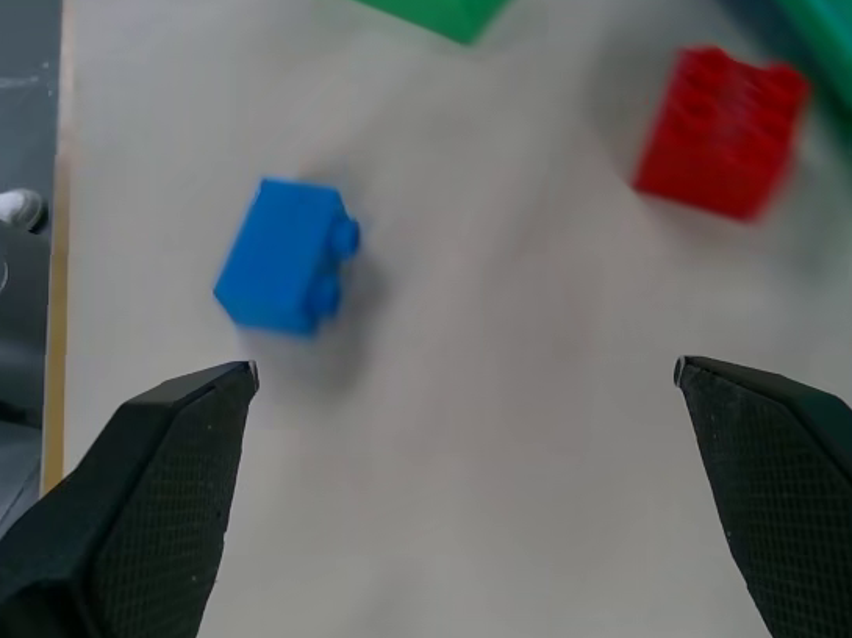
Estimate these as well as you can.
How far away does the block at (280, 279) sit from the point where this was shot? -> 13.1 cm
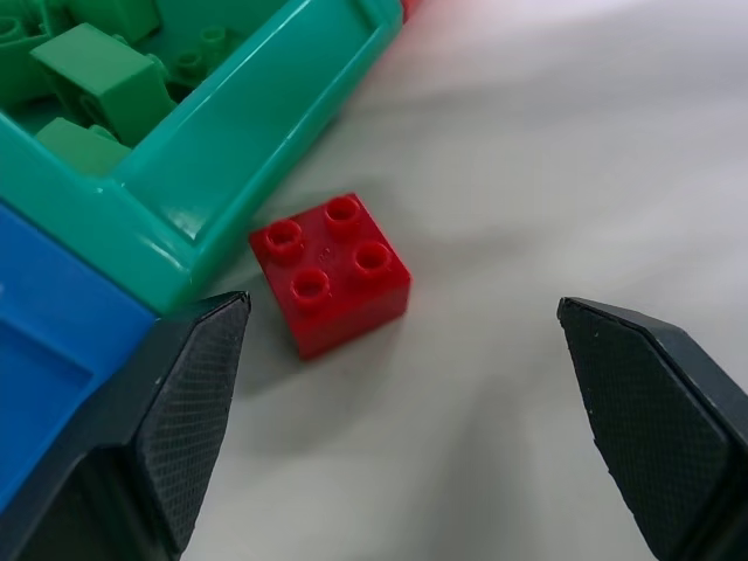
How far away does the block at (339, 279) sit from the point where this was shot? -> 11.3 cm
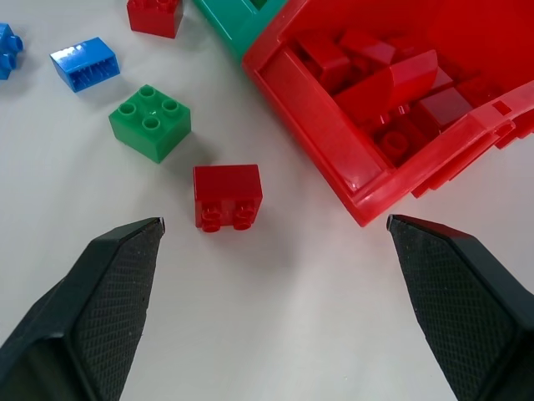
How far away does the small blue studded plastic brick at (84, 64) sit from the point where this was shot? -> 19.5 cm
